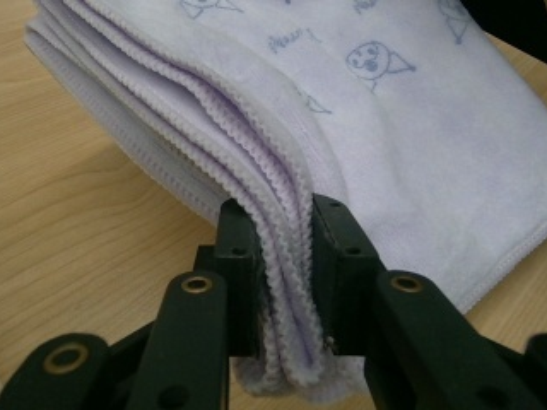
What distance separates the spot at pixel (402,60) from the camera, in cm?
16.8
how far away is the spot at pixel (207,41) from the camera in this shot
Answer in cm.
12.5
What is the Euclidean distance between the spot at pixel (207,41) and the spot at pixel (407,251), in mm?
96
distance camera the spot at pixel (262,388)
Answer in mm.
88
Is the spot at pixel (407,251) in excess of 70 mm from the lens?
Yes
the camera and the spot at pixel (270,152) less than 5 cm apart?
No
